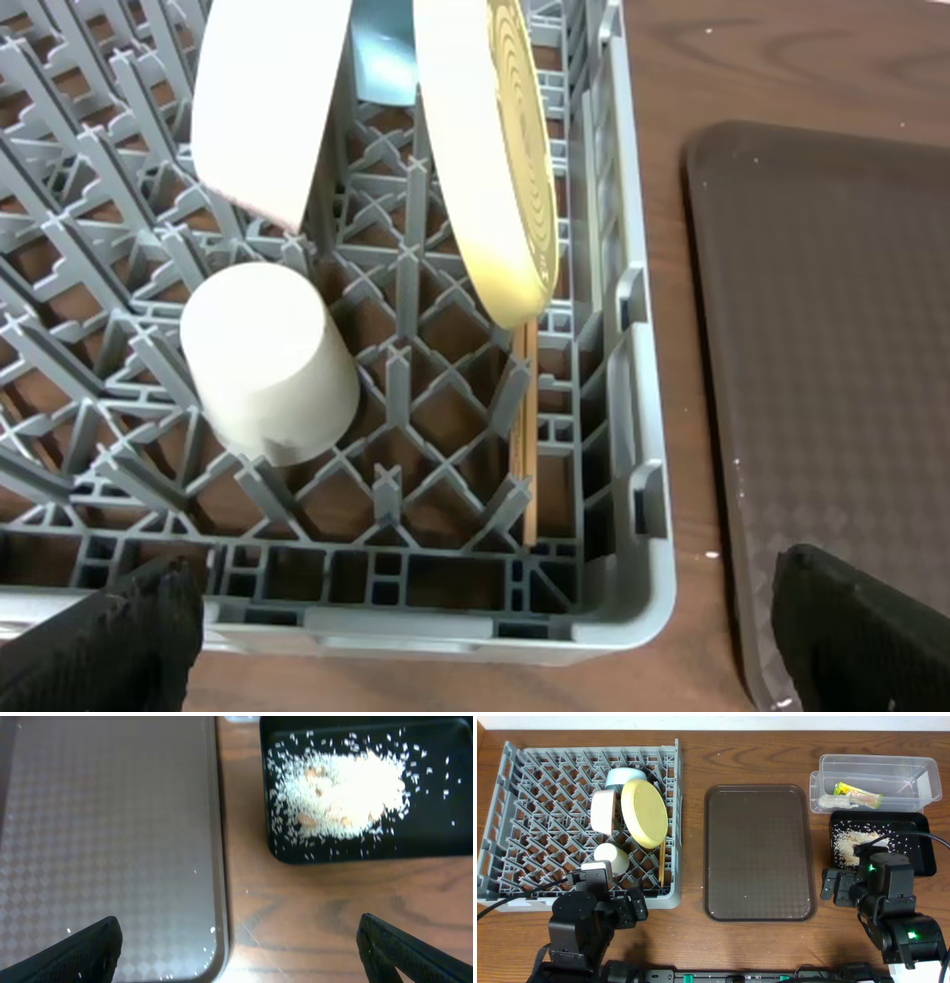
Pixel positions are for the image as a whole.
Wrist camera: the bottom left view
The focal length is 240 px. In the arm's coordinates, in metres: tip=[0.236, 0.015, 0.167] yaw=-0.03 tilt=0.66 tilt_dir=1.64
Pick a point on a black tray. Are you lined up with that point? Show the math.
Black tray: pixel (444, 843)
Going straight down, the gripper lands at: (246, 917)
Gap right in the image ≈ 0.218 m
Gap up in the image ≈ 0.081 m
Image right, in the arm's axes = (cos(yaw), sin(yaw)) = (cos(-0.03), sin(-0.03)) = (1.000, -0.030)
Image up, in the arm's axes = (-sin(yaw), cos(yaw)) = (0.030, 1.000)
Move = gap right × image right + gap up × image up = 0.218 × (1.000, -0.030) + 0.081 × (0.030, 1.000) = (0.220, 0.074) m
Goal = tip + move = (0.236, 0.015) + (0.220, 0.074) = (0.456, 0.089) m
Distance to move = √(0.220² + 0.074²) = 0.232 m
Lined up (within 0.02 m)? 0.232 ≥ 0.02, so no
